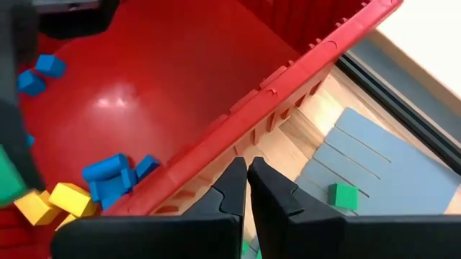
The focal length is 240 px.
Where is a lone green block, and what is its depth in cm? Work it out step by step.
Pixel: (343, 196)
Opposite edges: (327, 194), (357, 198)
Span in pixels = √((357 − 327)² + (198 − 194)²) = 30 px
True span ≈ 3.9 cm
Depth = focal length × true span ÷ span in pixels = 240 × 3.9 ÷ 30 = 31.2 cm
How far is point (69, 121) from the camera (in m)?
0.409
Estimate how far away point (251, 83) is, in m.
0.398
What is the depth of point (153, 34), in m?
0.440
